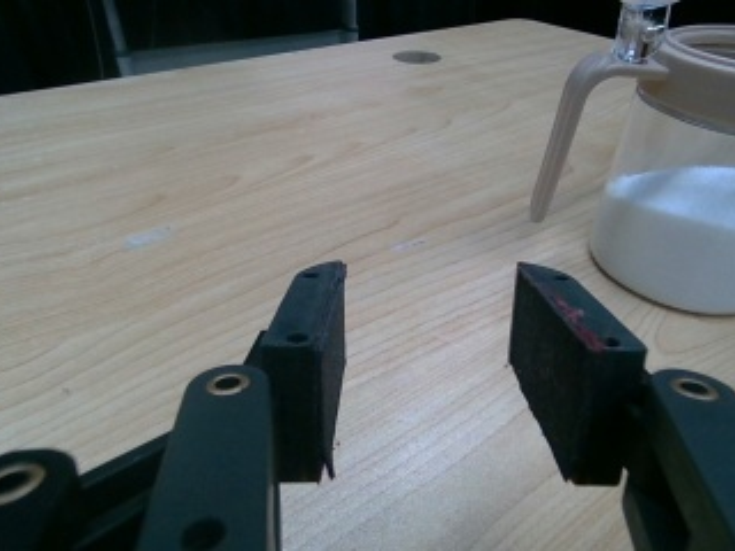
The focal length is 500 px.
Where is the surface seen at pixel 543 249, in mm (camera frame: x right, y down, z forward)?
(84, -13, 236)

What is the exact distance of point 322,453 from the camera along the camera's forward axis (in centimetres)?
8.1

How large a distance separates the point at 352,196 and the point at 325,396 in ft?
0.675

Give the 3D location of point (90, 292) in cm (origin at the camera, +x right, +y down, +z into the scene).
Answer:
(-11.6, 0.7, 21.1)

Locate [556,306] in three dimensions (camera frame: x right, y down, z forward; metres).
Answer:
(0.029, 0.005, 0.075)

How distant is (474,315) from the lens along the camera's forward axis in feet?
0.655

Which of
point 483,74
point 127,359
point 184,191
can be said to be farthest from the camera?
point 483,74

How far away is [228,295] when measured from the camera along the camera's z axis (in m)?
0.210

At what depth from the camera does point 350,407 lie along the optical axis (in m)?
0.165

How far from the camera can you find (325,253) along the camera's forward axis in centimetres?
23.3

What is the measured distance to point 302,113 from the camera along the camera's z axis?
37.7cm

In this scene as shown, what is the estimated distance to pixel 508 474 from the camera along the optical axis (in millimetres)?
145

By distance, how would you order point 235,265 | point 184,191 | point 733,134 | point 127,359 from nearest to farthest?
point 733,134 → point 127,359 → point 235,265 → point 184,191

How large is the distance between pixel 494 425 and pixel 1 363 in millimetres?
174

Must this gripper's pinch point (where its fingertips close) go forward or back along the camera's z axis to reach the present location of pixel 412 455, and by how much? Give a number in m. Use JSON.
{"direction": "forward", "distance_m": 0.037}

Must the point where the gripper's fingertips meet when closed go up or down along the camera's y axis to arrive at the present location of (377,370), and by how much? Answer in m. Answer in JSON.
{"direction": "down", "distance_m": 0.026}

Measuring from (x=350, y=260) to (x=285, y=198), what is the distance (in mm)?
68

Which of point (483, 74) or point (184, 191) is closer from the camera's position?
point (184, 191)

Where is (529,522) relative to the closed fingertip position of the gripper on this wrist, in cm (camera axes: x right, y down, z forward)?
(3.1, 6.0, 2.1)

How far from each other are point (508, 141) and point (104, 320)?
268 millimetres

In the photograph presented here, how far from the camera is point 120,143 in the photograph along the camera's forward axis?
33.2 cm

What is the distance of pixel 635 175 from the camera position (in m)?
0.192

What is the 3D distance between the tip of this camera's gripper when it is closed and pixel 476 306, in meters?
0.096

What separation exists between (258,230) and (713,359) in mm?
201

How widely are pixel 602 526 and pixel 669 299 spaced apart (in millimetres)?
107

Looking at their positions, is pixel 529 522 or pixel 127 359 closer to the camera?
pixel 529 522

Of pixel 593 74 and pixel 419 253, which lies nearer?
pixel 593 74
